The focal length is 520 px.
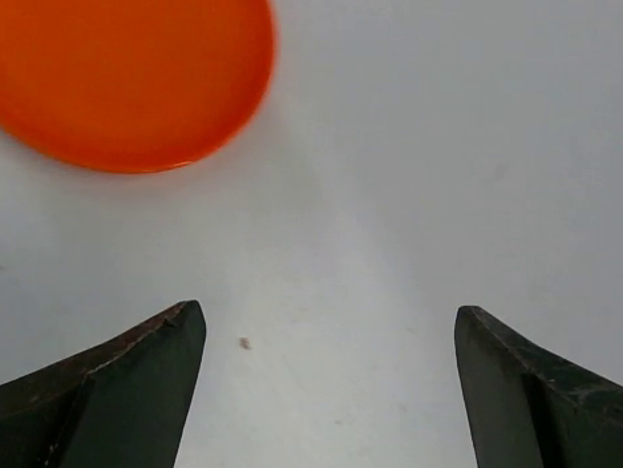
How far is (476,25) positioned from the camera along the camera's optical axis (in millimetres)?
348

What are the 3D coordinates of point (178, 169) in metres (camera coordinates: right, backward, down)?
(-0.067, -0.270, -0.032)

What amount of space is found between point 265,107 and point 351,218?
0.256ft

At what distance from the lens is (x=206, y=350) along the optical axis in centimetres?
26.5

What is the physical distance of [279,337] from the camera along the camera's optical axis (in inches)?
10.99

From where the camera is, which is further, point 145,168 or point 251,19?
point 251,19

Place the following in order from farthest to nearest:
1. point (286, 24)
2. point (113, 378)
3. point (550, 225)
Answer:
point (550, 225)
point (286, 24)
point (113, 378)

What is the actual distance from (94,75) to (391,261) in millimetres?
182

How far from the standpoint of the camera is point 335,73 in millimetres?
307

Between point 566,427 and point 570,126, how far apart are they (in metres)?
0.354

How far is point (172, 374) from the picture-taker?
0.413 ft

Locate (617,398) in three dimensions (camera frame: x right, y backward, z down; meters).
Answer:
(0.048, -0.077, 0.026)

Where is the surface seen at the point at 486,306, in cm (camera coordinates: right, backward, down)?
(11.3, -32.7, 4.7)

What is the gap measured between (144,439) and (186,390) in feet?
0.095

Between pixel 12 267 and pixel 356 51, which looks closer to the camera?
pixel 12 267

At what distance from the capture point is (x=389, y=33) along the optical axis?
32.3cm

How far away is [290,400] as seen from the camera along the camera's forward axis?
0.911 ft

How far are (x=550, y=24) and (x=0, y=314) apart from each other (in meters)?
0.389

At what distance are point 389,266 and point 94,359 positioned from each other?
8.79 inches

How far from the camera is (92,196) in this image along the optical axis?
0.834 feet

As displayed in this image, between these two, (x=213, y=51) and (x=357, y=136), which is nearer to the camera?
(x=213, y=51)

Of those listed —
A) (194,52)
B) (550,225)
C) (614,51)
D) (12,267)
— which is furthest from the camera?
(614,51)

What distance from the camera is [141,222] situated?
261mm
